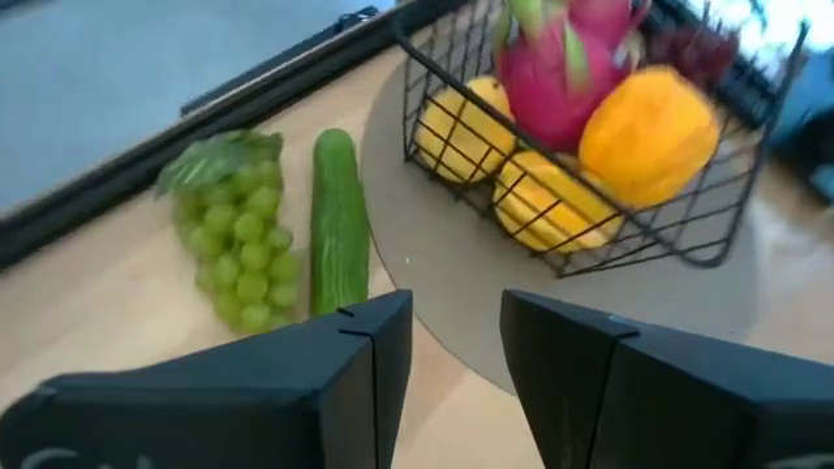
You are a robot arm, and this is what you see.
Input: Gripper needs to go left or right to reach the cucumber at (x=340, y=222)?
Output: left
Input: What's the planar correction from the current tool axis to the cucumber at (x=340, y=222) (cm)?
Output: 6.3 centimetres left and 2.8 centimetres down
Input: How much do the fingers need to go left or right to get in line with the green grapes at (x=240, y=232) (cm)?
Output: 11.6 centimetres left
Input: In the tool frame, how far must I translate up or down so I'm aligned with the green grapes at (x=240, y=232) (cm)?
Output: 2.5 centimetres down
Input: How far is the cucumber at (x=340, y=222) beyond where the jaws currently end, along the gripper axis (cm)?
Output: 16.6 centimetres
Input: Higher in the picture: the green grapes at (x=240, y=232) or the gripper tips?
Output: the green grapes at (x=240, y=232)
